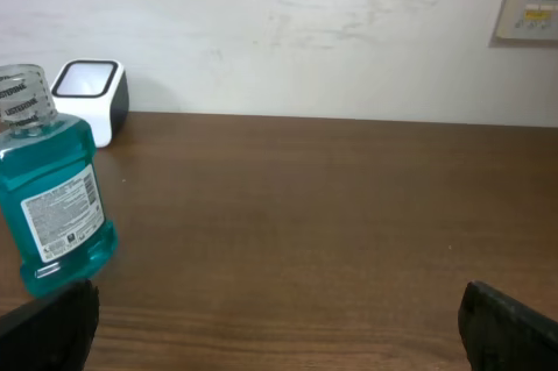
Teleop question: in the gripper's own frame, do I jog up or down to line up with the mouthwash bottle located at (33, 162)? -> Down
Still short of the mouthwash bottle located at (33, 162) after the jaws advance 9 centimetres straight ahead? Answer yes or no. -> Yes
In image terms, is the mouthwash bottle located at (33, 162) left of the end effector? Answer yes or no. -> Yes
